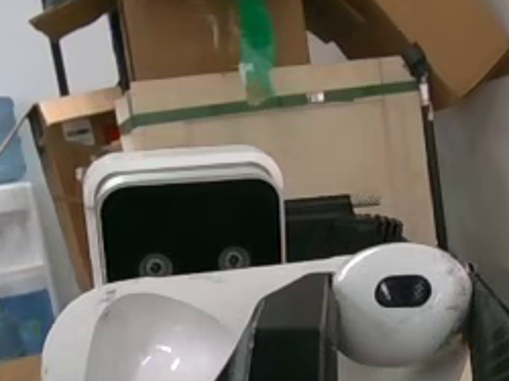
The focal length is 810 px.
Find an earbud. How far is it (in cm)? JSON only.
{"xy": [400, 294], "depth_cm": 9.6}
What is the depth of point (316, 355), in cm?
7.3
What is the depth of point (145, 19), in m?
1.097
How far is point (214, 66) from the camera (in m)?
1.134
